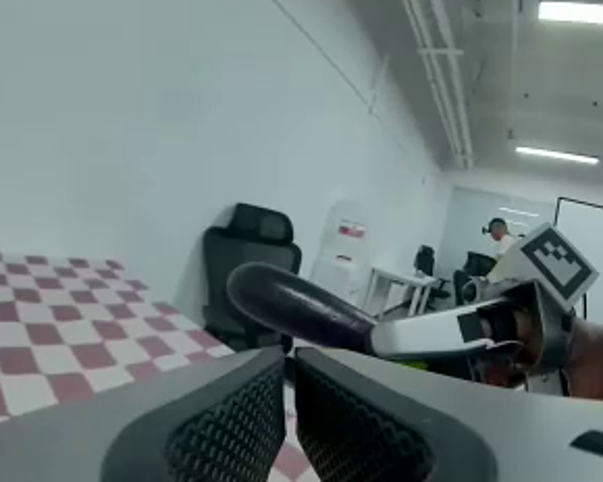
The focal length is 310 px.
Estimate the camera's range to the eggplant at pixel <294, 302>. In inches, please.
Approx. 8.3 in.
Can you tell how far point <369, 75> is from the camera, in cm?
Approx. 223.4 cm.
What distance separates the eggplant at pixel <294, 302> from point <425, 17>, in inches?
Approx. 97.4 in.
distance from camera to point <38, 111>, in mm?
Approx. 695 mm.
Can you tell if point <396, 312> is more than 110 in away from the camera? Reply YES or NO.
YES.
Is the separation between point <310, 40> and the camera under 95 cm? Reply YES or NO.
NO.
